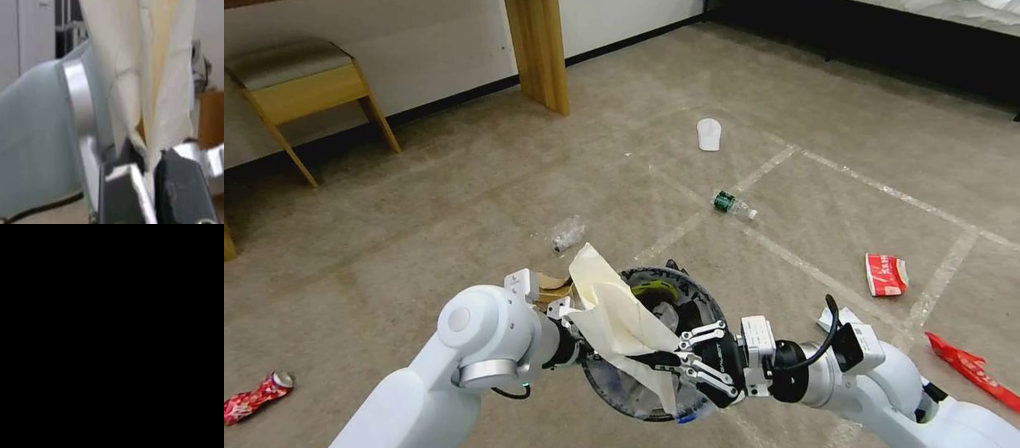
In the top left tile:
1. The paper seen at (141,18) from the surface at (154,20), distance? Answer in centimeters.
0.5cm.
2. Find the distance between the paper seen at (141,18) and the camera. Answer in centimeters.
11.6cm.
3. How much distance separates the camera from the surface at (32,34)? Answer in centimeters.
228.0cm.
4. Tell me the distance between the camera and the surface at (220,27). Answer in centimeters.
184.5cm.
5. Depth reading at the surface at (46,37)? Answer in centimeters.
237.9cm.
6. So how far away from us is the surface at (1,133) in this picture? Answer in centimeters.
32.3cm.
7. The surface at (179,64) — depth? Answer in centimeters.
12.1cm.
